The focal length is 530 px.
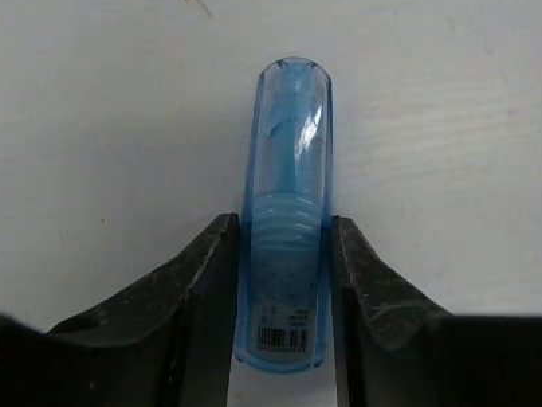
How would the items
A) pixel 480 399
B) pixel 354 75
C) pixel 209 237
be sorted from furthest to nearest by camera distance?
pixel 354 75 > pixel 209 237 > pixel 480 399

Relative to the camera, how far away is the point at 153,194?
0.15 meters

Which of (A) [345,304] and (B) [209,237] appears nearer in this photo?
(A) [345,304]

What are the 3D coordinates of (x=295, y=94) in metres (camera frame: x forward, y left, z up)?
(0.138, -0.007, 0.029)

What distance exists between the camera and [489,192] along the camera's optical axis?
0.15 m

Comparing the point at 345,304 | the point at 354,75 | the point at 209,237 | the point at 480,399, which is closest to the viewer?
the point at 480,399

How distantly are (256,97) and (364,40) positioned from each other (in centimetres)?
3.5

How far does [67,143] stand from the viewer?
0.15 m

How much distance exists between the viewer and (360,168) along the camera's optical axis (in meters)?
0.15

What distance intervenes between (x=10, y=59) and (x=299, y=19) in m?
0.08

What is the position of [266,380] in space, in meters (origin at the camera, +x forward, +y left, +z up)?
(0.156, 0.001, -0.051)

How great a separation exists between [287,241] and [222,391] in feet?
0.13

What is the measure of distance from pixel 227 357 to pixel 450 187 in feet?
0.26

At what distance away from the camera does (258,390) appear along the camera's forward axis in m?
0.16

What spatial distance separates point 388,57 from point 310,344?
83mm

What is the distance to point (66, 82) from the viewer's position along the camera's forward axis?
151mm

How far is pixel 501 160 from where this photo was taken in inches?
5.87

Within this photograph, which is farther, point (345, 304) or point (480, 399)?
point (345, 304)

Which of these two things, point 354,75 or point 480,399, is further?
point 354,75

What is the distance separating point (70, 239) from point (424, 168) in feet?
0.34

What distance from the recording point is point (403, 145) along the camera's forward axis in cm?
15.0

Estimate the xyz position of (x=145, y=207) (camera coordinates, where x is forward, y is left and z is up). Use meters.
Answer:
(0.153, 0.036, -0.001)

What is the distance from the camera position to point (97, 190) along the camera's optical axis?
0.15m
